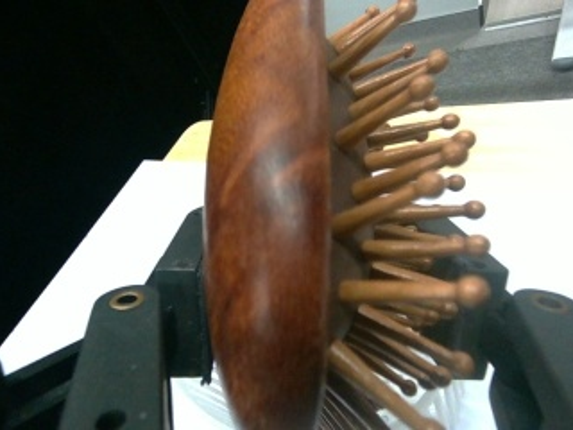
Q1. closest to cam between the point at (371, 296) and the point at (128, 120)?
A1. The point at (371, 296).

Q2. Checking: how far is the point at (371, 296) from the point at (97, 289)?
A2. 38.6 centimeters.

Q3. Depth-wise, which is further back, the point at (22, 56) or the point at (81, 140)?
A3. The point at (81, 140).

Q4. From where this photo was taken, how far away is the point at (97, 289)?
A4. 39.0 centimeters.

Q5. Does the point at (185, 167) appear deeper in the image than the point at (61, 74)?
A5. No.

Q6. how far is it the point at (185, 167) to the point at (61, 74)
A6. 78.0 centimeters.

